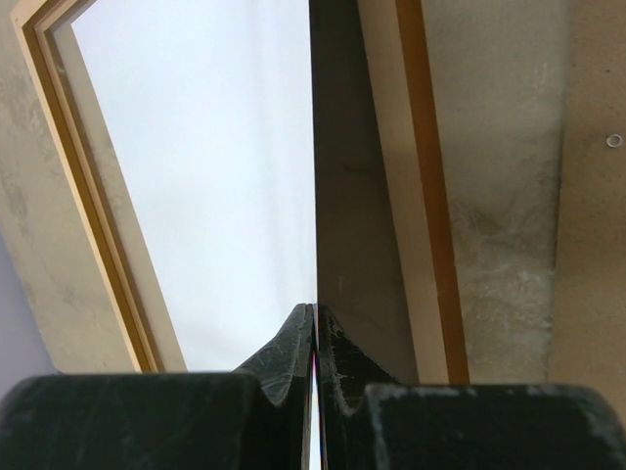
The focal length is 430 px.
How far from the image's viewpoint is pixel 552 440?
3.0 cm

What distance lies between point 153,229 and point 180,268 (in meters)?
0.04

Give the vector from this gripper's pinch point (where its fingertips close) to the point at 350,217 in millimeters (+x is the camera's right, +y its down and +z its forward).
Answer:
(18, -37, 60)

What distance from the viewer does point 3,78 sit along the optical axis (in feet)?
1.48

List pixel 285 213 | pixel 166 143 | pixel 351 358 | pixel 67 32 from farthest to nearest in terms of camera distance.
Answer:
pixel 67 32 > pixel 166 143 > pixel 285 213 > pixel 351 358

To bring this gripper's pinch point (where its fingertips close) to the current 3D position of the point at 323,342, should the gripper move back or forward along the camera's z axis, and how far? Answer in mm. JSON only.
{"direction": "back", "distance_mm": 43}

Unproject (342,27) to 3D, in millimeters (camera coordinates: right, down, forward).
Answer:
(12, -86, 176)

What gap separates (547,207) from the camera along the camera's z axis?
15.1 centimetres

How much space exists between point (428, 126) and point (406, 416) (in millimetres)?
147

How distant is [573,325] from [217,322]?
238 millimetres

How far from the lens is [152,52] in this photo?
262 millimetres

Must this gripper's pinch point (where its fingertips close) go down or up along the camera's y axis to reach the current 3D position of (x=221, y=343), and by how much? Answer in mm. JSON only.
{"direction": "down", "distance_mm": 55}

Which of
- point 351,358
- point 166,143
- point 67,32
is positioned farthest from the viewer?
point 67,32

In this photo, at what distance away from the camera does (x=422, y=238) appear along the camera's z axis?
0.550 feet

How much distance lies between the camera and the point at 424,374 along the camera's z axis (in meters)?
0.20

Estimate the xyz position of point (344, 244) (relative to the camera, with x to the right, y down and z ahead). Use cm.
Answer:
(1.6, 0.5, 21.6)

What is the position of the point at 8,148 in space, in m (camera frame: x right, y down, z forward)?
(-0.366, -0.104, 0.512)

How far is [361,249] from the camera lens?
8.29 inches

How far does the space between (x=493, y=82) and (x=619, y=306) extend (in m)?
0.09

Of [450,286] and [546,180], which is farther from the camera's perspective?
[450,286]

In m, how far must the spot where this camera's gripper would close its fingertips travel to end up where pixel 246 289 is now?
0.14

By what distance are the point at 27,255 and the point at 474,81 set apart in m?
0.66

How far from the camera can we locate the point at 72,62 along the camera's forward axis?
0.33 m

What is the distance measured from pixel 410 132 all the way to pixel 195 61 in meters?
0.14

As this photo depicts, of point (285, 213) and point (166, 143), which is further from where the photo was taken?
point (166, 143)

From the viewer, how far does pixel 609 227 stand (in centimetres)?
13.9

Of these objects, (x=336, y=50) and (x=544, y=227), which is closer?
(x=544, y=227)
